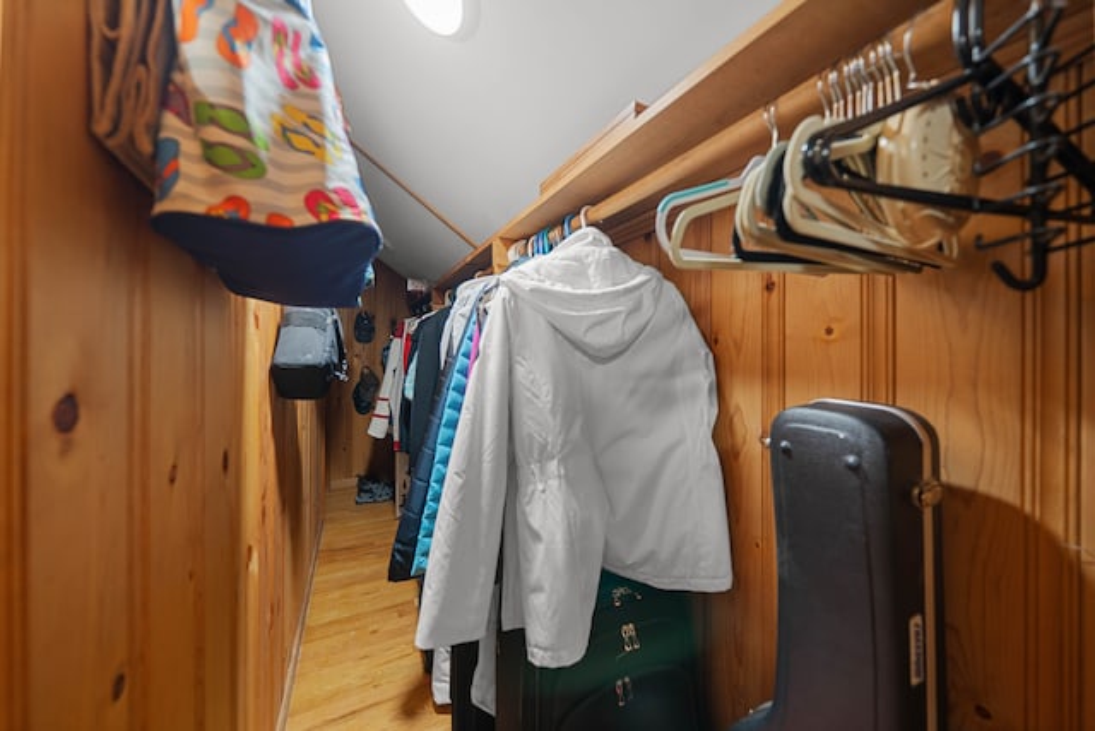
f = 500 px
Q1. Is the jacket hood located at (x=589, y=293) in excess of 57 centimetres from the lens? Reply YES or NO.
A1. YES.

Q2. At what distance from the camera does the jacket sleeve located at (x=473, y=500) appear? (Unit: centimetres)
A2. 90.3 centimetres.

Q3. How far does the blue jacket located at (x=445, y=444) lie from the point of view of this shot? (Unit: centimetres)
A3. 100.3 centimetres.

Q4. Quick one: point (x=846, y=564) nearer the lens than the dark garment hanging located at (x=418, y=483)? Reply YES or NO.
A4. YES.

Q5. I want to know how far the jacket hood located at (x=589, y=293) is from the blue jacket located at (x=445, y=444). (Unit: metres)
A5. 0.420 metres.

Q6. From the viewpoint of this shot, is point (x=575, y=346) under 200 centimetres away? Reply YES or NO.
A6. YES.

